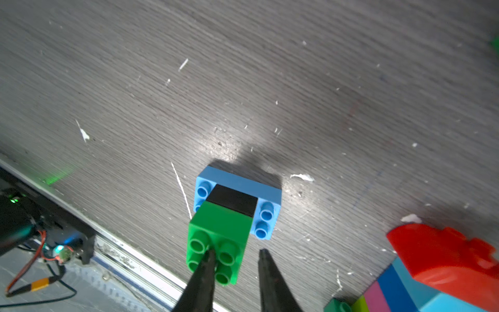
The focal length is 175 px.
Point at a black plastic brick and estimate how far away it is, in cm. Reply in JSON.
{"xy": [233, 201], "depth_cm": 11.1}
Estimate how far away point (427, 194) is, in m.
0.109
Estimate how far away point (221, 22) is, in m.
0.107
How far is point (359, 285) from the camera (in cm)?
14.6
